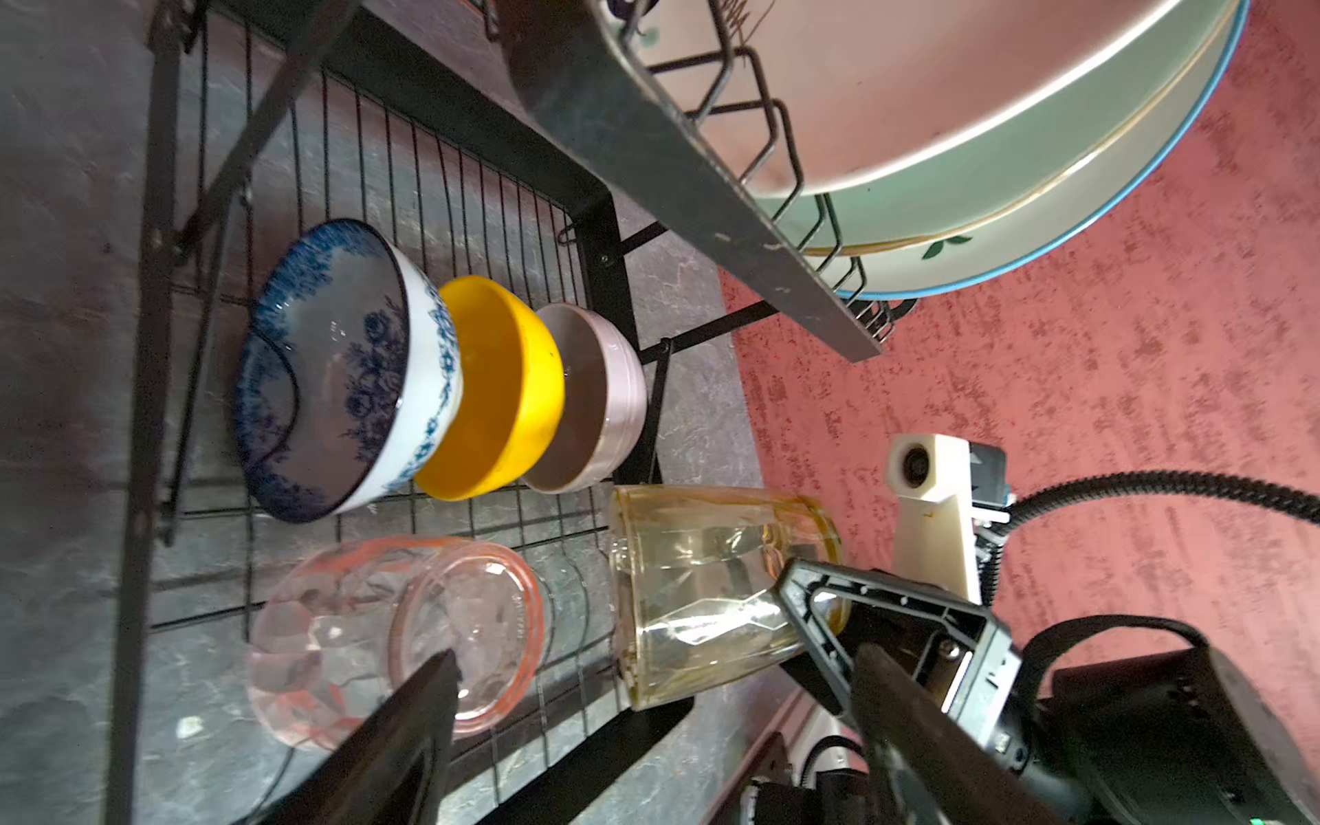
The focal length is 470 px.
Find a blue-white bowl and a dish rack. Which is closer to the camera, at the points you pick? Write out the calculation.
Blue-white bowl: at (350, 373), depth ≈ 23.9 cm
Dish rack: at (368, 135), depth ≈ 31.0 cm
Compare the depths: 23.9 < 31.0
Answer: blue-white bowl
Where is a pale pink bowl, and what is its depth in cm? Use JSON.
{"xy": [602, 419], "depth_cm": 26.0}
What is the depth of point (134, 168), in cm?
21.4
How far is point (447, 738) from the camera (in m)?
0.09
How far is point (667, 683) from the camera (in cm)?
17.6
